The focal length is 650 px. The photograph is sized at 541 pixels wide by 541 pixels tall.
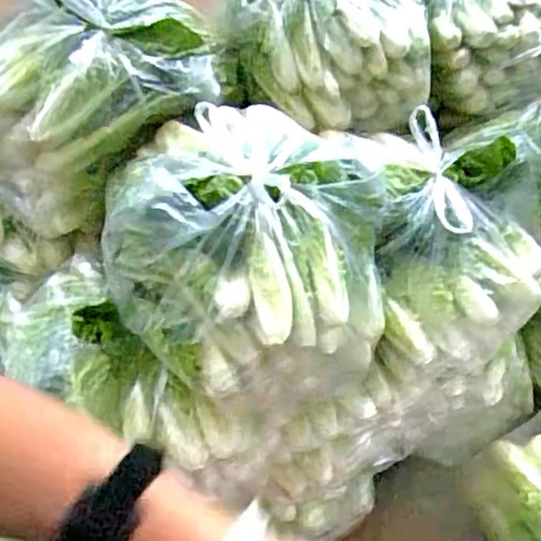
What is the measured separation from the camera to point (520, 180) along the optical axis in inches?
43.65

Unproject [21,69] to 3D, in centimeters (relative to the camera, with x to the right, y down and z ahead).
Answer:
(-36.3, -29.5, 96.2)

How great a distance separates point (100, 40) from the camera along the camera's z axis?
0.92 meters

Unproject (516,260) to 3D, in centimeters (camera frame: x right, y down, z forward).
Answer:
(39.3, -1.5, 102.1)

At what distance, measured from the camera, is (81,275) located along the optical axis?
3.403 feet

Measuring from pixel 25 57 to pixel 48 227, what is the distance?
0.864 feet

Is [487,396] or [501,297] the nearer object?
[501,297]

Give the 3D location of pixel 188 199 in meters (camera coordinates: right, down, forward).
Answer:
(-0.099, -0.086, 0.787)

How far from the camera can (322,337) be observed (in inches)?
31.94

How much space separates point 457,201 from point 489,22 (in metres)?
0.44

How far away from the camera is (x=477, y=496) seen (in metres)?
1.12

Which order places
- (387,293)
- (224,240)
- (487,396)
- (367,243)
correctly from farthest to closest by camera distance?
1. (487,396)
2. (387,293)
3. (367,243)
4. (224,240)

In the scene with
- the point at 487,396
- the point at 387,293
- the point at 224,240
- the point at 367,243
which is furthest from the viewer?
the point at 487,396

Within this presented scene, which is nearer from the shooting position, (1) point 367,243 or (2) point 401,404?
(1) point 367,243

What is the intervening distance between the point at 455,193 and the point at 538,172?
18.3cm

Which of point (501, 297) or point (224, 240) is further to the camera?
point (501, 297)

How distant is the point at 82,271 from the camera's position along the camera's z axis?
1.04 meters

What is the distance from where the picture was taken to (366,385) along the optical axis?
3.277 feet

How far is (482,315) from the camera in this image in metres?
0.97

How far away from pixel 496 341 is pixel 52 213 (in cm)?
72.6

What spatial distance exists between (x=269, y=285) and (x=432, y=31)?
0.70 metres

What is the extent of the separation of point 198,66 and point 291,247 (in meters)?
0.35

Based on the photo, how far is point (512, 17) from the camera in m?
1.23
